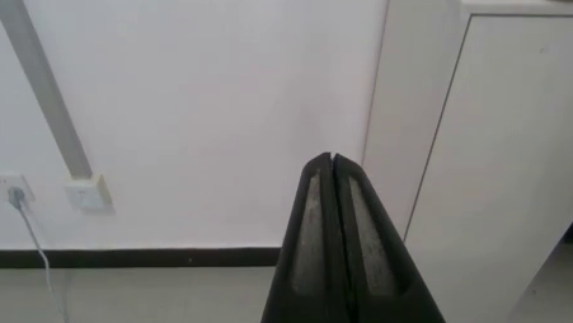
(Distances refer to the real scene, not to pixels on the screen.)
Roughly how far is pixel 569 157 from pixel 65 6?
851mm

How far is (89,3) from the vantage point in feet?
2.446

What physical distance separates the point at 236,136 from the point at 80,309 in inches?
26.01

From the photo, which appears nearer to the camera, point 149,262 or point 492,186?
point 492,186

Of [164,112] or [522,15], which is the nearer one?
[522,15]

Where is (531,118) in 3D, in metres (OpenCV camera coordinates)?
(0.319, -0.055, 0.533)

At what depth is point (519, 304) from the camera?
980mm

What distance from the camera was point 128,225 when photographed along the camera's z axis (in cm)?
109.8

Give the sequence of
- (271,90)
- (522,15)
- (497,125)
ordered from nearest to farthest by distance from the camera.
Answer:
(522,15)
(497,125)
(271,90)

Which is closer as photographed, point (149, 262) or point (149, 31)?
point (149, 31)

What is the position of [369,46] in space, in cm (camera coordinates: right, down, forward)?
(15.8, -21.9, 80.2)

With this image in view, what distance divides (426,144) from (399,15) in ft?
0.776

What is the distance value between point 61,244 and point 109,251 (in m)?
0.129

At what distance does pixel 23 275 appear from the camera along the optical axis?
117.4 cm

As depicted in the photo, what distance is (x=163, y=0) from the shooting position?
29.33 inches

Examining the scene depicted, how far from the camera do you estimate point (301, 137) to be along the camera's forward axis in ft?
3.065

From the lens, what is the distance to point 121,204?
3.434ft

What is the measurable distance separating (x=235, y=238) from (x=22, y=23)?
0.680 m

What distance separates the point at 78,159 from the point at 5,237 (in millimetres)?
394

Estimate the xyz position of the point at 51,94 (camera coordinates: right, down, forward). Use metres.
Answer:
(-0.461, -0.130, 0.832)

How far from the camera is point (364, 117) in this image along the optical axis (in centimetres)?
90.3

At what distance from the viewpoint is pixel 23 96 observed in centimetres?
85.0

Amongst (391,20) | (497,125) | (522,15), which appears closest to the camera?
(522,15)
